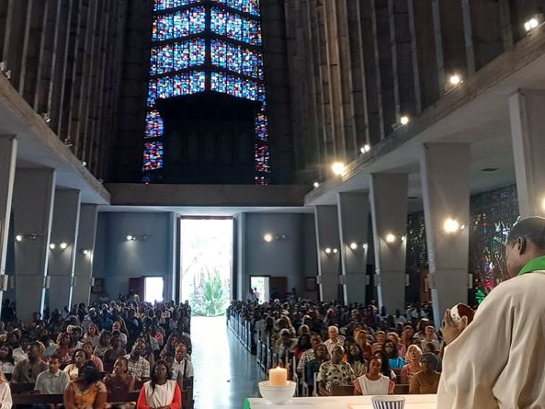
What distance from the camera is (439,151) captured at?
12826mm

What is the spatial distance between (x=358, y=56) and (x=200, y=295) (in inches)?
700

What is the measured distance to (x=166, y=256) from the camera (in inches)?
1111

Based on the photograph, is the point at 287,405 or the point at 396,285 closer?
the point at 287,405

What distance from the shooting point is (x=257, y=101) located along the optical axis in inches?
1162

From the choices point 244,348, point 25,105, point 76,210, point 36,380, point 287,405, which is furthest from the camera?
point 76,210

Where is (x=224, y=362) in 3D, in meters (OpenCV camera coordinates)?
(-1.22, 4.02, 13.12)

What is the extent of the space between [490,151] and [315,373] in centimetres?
959

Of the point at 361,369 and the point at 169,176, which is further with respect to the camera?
the point at 169,176

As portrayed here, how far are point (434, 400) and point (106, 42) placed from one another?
24741 mm

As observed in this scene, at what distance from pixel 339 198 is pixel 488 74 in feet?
40.4

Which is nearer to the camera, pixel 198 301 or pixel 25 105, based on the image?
pixel 25 105

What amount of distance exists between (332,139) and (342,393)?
57.1 feet

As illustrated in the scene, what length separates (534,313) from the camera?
1493 mm

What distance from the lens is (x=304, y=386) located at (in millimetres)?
7327

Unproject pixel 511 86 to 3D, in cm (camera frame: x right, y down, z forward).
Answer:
(394, -194, 857)

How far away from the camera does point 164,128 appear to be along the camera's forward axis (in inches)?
1135

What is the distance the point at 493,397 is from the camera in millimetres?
1542

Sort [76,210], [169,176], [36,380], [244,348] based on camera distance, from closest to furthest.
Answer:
[36,380] < [244,348] < [76,210] < [169,176]

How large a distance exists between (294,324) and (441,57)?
24.0 ft

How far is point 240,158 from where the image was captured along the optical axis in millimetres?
28948

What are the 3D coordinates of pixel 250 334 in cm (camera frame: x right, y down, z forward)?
(-66, 385, 1534)

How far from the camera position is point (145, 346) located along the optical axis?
7836 millimetres
